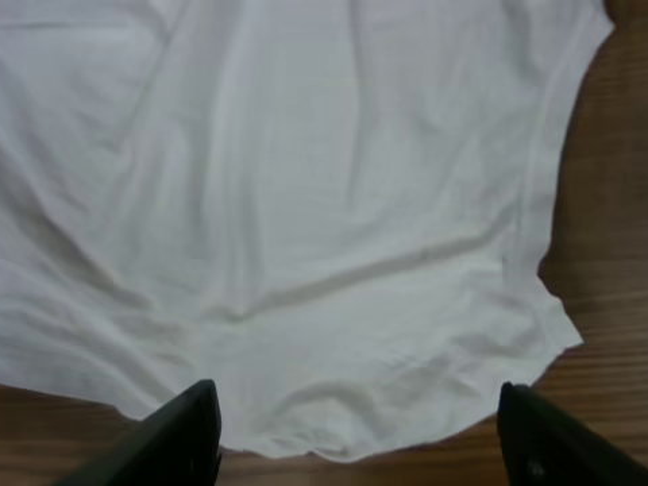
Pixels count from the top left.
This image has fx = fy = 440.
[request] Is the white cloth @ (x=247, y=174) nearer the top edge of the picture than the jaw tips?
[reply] Yes.
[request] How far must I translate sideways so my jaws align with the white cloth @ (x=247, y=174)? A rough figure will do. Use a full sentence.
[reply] Measured sideways from the fingers, the position of the white cloth @ (x=247, y=174) is 8 cm to the left.
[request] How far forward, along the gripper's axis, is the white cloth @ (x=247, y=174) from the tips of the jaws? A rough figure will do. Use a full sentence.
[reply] Only counting the approach direction, the white cloth @ (x=247, y=174) is forward of the fingertip plane by 22 cm.
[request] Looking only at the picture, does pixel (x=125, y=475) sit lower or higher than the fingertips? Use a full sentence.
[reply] In the picture, pixel (x=125, y=475) appears lower than the fingertips.
